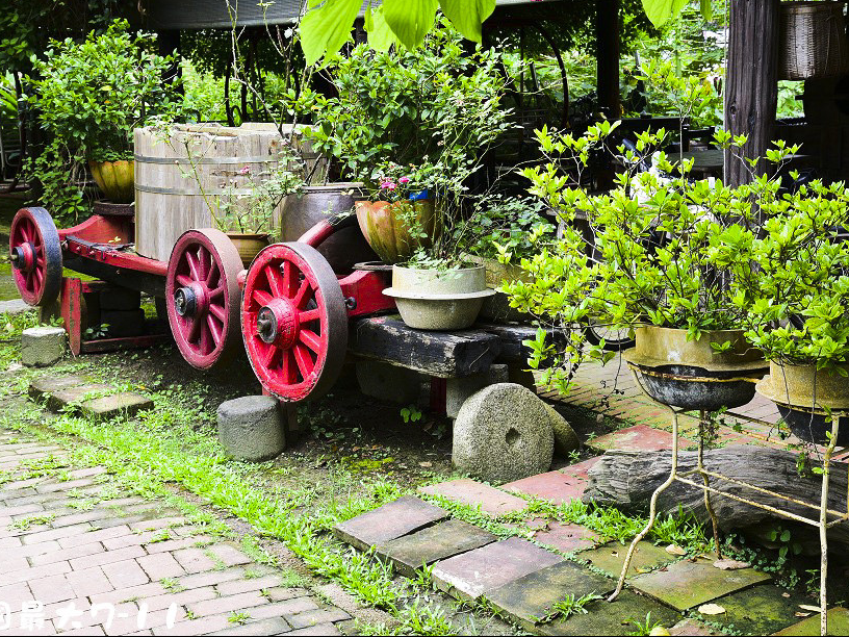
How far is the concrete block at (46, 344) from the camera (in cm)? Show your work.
Edges: (20, 346), (67, 346)
Physical size ≈ 35.0 cm
Size in the image = 67 − 20 = 47 px
Focal length ≈ 1020 px
Distance = focal length × physical size ÷ size in the image = 1020 × 35.0 ÷ 47 = 759.6 cm
